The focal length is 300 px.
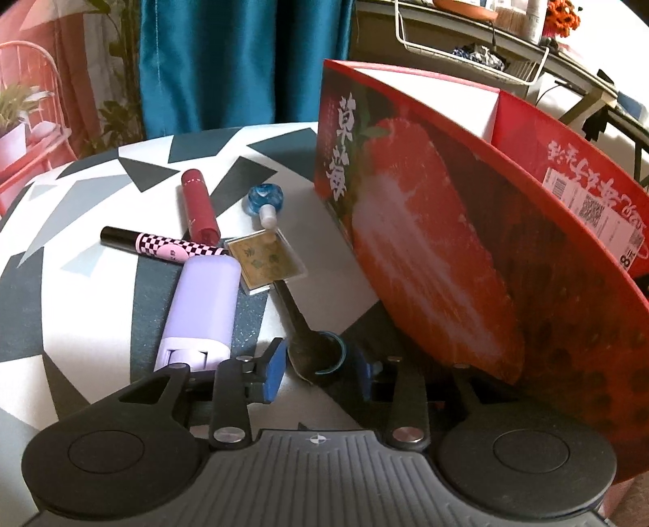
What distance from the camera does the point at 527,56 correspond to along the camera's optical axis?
425 mm

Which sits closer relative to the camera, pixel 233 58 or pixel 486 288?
pixel 486 288

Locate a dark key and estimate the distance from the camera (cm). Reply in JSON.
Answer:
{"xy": [303, 327], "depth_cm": 18.9}

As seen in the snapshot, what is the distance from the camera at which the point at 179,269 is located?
213mm

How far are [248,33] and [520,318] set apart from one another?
45.6 centimetres

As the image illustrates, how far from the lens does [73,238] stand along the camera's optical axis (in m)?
0.227

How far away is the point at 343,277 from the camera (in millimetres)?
222

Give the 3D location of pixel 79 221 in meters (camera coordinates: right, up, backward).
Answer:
(-0.255, 0.056, -0.245)

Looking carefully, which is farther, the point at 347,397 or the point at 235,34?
the point at 235,34

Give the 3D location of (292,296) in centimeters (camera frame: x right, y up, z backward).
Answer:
(-1.8, -1.6, -20.7)

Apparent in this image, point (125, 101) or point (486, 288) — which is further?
point (125, 101)

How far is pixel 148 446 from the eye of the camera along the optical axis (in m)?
0.048

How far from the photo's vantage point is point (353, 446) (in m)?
0.055

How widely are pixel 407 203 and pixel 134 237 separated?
0.671 ft

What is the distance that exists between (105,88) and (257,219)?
92.4 cm

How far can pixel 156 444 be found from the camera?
0.163 ft

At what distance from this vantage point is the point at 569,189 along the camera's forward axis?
220 mm

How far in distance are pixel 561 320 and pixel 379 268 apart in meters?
0.132
